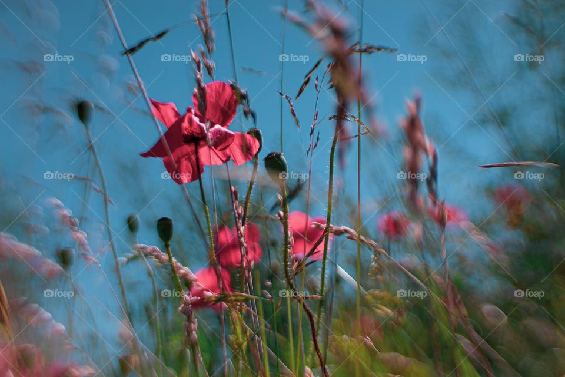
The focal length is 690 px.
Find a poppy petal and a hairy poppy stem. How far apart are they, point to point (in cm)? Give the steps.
Poppy petal: pixel (218, 103), depth: about 40.6 cm
Hairy poppy stem: pixel (326, 230), depth: about 32.2 cm
Difference in the image plane: about 9.1 cm
Depth difference = 40.6 - 32.2 = 8.4 cm
Distance = sqrt(difference in the image plane^2 + depth difference^2) = sqrt(9.1^2 + 8.4^2) = 12.4 cm
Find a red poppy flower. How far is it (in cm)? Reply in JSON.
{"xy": [196, 136], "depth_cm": 41.0}
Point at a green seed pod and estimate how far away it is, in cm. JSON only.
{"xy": [276, 167], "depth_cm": 36.4}
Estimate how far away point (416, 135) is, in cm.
34.3
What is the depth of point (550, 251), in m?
0.526
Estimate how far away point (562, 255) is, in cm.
51.5
